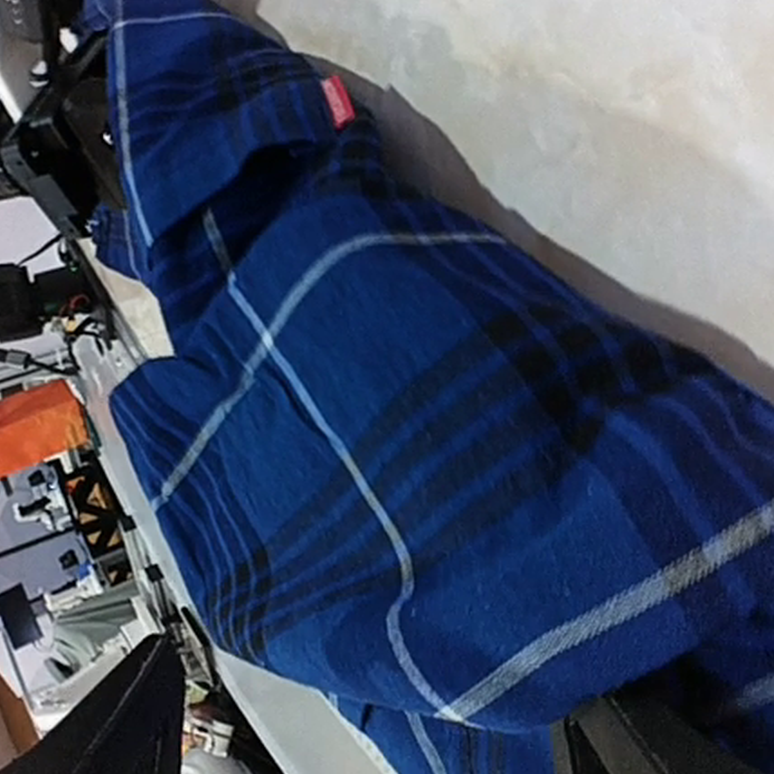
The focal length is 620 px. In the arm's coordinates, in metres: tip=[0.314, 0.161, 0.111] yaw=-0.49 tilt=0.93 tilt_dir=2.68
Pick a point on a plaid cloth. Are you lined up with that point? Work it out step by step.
Plaid cloth: pixel (456, 500)
Spot straight below the gripper: (542, 546)
Offset right in the image: about -0.025 m
Offset up in the image: about -0.002 m
Image right, in the arm's axes = (cos(yaw), sin(yaw)) = (cos(-0.49), sin(-0.49)) = (0.882, -0.471)
Image up, in the arm's axes = (-sin(yaw), cos(yaw)) = (0.471, 0.882)
Move = offset right * image right + offset up * image up = -0.025 * (0.882, -0.471) + (-0.002) * (0.471, 0.882) = (-0.023, 0.010) m
Goal = tip + move = (0.314, 0.161) + (-0.023, 0.010) = (0.291, 0.171) m
Distance to move = sqrt((-0.023)^2 + 0.010^2) = 0.025 m
Lined up (within 0.02 m)? 0.025 >= 0.02, so no
